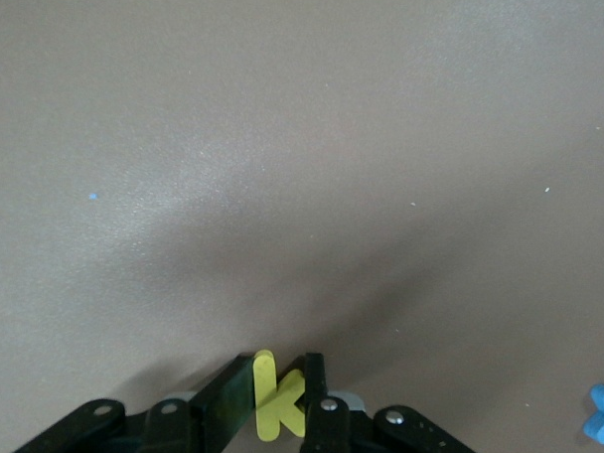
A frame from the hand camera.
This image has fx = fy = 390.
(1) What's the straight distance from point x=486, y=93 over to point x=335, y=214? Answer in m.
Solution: 0.090 meters
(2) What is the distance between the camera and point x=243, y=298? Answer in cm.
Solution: 15.7 centimeters
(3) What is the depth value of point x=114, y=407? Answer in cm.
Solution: 11.2 centimeters
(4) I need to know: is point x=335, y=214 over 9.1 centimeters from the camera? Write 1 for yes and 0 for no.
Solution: 1
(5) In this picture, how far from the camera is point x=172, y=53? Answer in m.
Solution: 0.156 meters
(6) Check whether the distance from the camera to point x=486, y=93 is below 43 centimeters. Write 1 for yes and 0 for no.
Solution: 1
